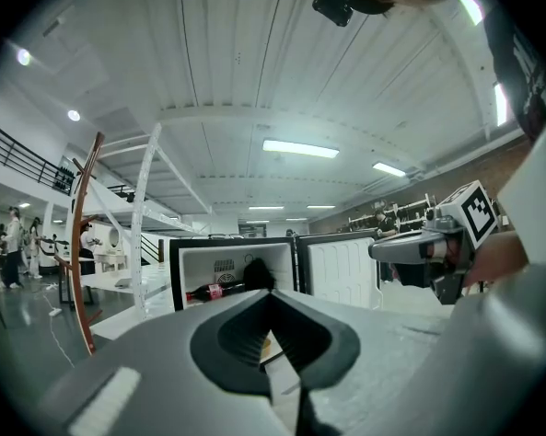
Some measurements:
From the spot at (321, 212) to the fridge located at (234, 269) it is 5.44 m.
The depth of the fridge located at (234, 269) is 0.57 m.
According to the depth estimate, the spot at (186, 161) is 2.35 m from the camera.
